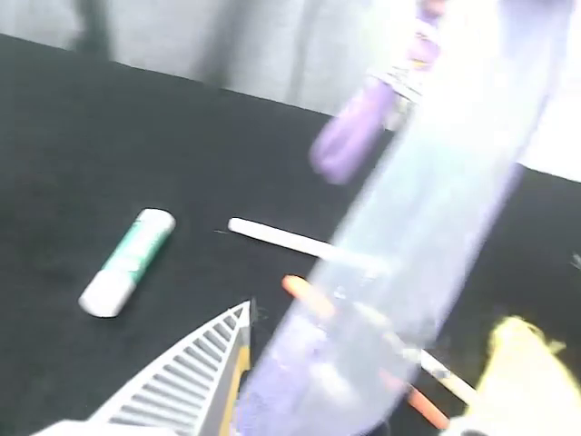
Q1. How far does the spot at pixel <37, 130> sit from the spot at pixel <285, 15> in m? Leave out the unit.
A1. 0.317

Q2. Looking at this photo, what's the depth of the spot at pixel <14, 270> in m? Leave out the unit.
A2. 0.267

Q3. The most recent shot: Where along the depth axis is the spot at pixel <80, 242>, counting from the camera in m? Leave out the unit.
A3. 0.295

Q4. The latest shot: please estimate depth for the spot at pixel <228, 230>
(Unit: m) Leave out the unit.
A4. 0.338

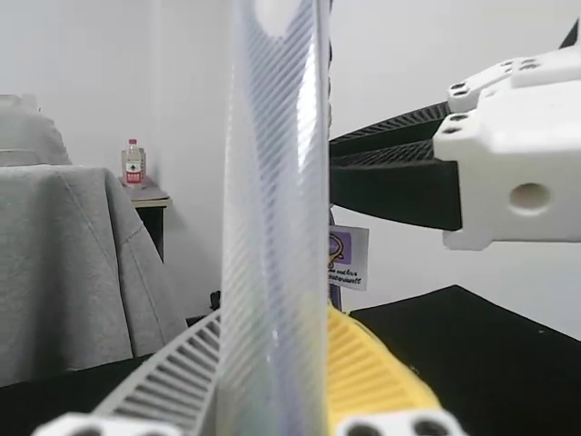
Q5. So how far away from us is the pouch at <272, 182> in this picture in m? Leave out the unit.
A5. 0.125

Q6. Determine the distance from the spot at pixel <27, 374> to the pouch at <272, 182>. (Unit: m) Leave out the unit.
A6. 0.564

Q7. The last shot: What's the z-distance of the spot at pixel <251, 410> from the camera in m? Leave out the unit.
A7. 0.117

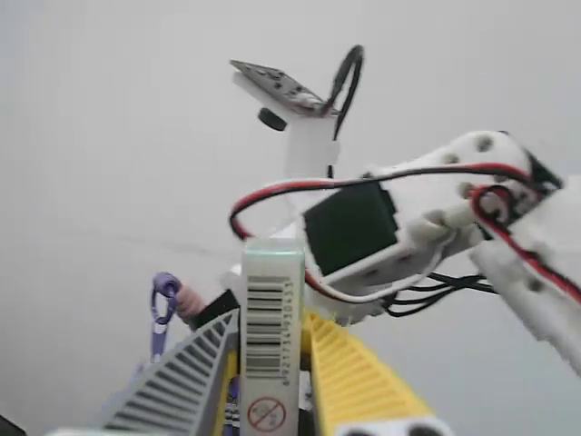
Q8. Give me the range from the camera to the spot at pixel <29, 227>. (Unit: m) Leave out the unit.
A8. 1.218

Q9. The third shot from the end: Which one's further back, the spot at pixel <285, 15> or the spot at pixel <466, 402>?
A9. spot at pixel <285, 15>

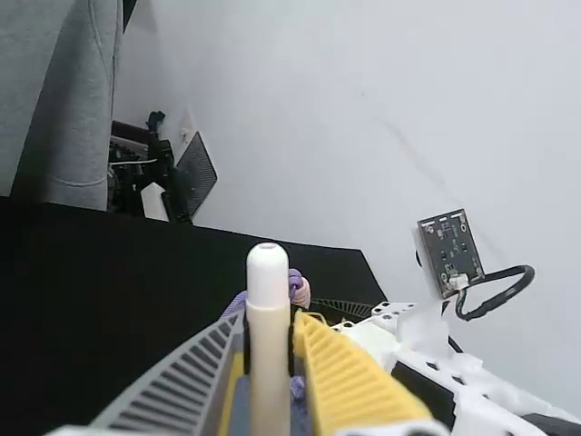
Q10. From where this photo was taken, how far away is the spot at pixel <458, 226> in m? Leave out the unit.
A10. 0.223

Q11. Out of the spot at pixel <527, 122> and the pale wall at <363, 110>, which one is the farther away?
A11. pale wall at <363, 110>

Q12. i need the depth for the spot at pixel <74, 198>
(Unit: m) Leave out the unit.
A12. 0.661

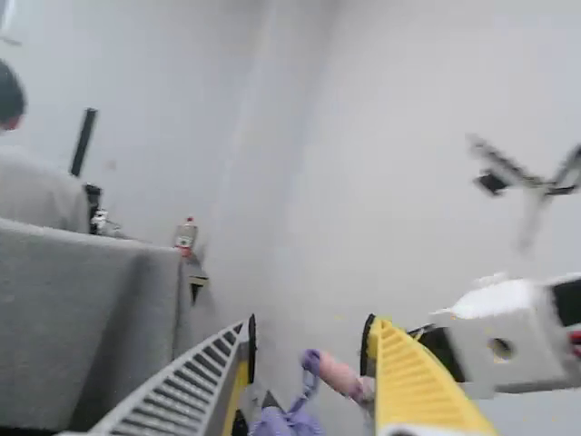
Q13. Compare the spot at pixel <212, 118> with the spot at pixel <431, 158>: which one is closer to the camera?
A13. spot at pixel <431, 158>

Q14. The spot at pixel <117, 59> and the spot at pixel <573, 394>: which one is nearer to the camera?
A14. spot at pixel <573, 394>

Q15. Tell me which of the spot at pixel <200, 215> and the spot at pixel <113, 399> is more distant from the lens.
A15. spot at pixel <200, 215>

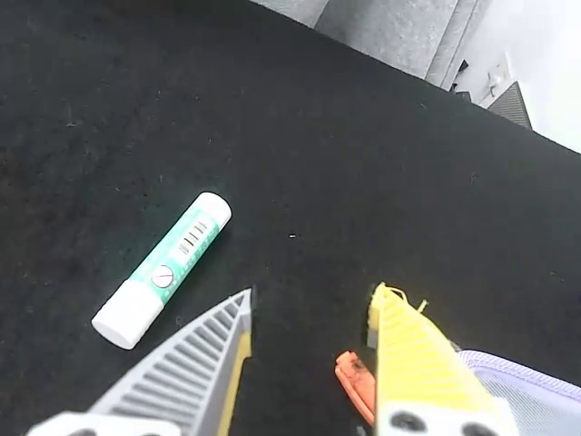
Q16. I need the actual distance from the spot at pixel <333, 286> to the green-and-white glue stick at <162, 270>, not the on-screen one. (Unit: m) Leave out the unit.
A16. 0.097

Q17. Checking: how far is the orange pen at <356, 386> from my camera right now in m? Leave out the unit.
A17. 0.207

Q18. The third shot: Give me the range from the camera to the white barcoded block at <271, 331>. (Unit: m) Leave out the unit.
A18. 0.118

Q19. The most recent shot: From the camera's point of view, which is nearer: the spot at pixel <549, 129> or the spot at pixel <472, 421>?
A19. spot at pixel <472, 421>

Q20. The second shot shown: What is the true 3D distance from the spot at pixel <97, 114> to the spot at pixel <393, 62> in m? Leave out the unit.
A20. 1.486

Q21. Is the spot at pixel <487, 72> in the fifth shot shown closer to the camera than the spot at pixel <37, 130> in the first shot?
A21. Nope.

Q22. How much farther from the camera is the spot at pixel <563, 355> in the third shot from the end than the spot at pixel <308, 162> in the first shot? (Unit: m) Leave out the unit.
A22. 0.207

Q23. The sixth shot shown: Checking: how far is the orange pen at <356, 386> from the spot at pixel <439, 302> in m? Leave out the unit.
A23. 0.082

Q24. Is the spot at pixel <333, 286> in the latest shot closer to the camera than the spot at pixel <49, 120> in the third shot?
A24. Yep.

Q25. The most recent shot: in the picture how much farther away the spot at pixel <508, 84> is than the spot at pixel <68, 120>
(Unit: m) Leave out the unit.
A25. 1.151

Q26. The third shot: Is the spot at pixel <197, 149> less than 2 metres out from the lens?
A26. Yep.

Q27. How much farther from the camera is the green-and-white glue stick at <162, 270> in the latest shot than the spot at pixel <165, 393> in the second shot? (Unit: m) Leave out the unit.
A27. 0.079

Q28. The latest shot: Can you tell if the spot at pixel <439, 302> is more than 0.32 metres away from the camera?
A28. Nope.

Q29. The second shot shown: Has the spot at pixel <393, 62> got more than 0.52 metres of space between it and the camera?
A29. Yep.

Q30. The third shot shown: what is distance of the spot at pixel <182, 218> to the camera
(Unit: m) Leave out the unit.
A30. 0.917

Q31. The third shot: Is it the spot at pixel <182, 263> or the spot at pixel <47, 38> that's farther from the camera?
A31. spot at pixel <47, 38>

